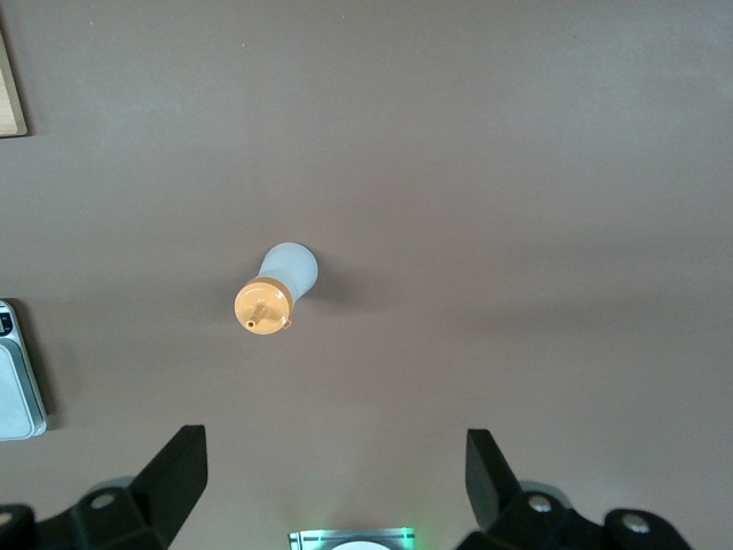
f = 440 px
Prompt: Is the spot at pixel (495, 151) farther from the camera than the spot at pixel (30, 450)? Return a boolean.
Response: False

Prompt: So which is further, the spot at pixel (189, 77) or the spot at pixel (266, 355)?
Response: The spot at pixel (266, 355).

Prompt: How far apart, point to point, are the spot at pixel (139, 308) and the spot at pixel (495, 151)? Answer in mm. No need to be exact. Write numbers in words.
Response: Five hundred seven millimetres.

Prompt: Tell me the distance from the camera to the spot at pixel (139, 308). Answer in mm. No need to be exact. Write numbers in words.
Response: Five hundred ninety-seven millimetres.

